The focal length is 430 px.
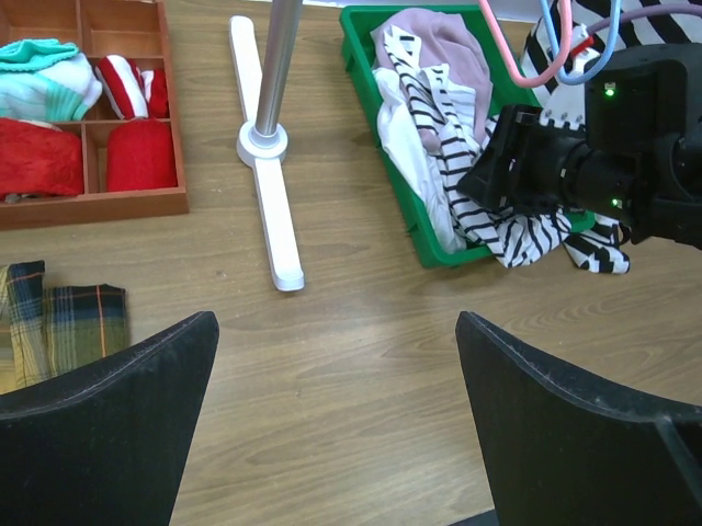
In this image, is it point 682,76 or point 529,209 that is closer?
point 682,76

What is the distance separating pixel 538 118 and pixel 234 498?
1.483ft

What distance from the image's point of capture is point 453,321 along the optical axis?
524 millimetres

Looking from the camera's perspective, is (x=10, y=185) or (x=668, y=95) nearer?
(x=668, y=95)

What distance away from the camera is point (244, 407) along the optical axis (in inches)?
16.93

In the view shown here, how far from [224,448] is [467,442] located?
26.2 centimetres

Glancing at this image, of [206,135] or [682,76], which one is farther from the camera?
[206,135]

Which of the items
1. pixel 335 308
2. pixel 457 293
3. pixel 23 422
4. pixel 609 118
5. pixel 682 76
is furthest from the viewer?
pixel 457 293

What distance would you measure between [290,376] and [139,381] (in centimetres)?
36.6

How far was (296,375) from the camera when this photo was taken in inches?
17.88

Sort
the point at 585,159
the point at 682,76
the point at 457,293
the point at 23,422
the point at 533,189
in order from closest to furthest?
the point at 23,422, the point at 682,76, the point at 585,159, the point at 533,189, the point at 457,293

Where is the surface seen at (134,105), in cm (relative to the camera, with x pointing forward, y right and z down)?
(44.7, -23.1, -17.1)

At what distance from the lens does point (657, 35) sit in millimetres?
504

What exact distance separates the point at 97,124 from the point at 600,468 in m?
0.510

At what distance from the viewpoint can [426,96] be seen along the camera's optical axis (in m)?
0.538

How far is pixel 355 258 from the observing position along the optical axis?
516mm

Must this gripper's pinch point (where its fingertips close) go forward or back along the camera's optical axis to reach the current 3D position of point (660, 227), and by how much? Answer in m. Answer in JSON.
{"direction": "forward", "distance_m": 0.151}

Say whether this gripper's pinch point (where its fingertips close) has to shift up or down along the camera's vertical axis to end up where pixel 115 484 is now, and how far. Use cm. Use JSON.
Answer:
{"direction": "down", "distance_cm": 2.6}

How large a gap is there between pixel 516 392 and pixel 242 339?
0.388 meters

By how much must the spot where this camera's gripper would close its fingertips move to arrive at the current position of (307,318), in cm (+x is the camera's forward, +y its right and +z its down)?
(32.8, -4.5, 3.7)

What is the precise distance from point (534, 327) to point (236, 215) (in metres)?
0.397

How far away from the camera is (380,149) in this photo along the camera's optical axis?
0.573m

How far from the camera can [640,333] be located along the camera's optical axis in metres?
0.595

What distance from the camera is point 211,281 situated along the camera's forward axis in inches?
18.19

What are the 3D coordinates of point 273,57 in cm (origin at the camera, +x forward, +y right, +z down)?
(38.4, -7.2, -19.0)

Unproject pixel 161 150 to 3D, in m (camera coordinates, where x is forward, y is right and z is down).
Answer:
(0.446, -0.201, -0.123)

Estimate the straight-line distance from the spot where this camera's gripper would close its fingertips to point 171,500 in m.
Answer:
0.070
